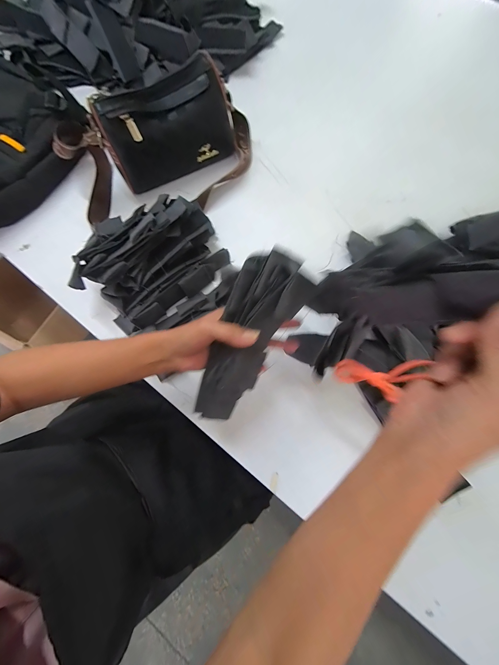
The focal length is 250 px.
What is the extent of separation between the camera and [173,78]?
389 millimetres

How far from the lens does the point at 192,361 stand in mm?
284

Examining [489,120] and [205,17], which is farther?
[489,120]

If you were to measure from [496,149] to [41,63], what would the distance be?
1.291 metres

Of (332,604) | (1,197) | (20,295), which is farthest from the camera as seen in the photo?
(20,295)

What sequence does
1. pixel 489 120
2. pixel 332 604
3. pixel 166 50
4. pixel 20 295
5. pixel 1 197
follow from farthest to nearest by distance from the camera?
pixel 20 295, pixel 489 120, pixel 166 50, pixel 1 197, pixel 332 604

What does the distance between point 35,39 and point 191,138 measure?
1.751 ft

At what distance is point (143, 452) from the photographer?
0.384 meters

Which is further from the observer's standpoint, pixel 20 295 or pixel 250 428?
pixel 20 295

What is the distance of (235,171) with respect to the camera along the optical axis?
486 millimetres

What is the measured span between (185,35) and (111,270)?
559 millimetres

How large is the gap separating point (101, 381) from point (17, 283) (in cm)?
134.7

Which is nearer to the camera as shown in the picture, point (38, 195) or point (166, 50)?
point (38, 195)

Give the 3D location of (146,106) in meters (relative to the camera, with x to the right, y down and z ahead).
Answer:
(-0.161, -0.355, 0.387)

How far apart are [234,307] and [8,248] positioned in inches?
20.89

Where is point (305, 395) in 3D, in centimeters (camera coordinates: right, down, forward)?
(9.2, 10.4, 40.9)

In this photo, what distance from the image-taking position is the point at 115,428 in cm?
38.3

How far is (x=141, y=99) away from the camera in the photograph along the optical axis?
383 mm

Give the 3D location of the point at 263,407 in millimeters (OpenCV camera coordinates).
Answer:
(23, 127, 417)

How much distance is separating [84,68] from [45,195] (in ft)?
1.163

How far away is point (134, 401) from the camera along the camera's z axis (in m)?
0.447

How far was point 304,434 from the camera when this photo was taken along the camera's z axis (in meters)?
0.387

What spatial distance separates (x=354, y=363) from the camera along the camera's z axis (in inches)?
9.47
